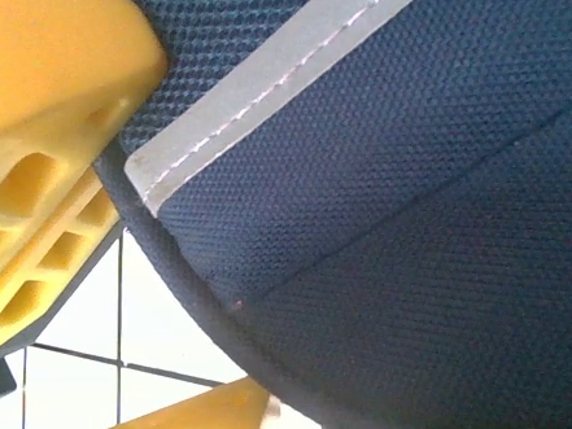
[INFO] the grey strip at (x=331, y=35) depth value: 7cm
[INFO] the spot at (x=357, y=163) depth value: 7cm
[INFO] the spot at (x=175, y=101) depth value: 8cm
